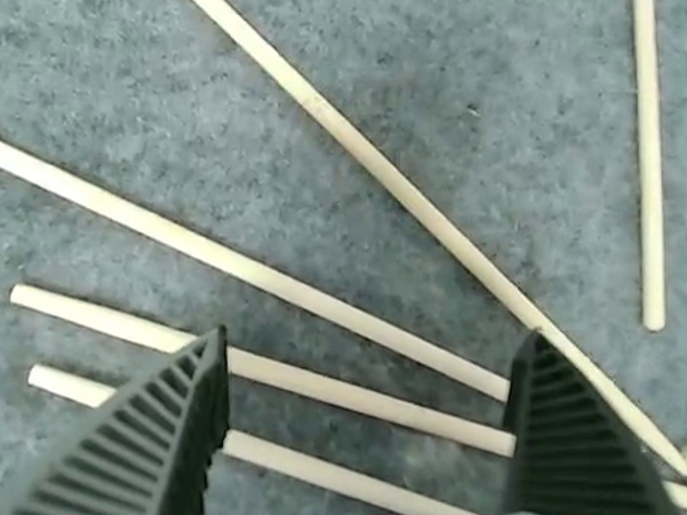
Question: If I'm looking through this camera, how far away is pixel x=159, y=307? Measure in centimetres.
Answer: 14.9cm

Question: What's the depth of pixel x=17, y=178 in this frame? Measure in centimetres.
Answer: 14.5cm

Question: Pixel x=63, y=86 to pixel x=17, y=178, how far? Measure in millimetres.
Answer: 24mm

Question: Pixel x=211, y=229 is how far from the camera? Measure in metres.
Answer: 0.154m

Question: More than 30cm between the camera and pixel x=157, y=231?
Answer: no

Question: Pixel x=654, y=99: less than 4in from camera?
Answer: no

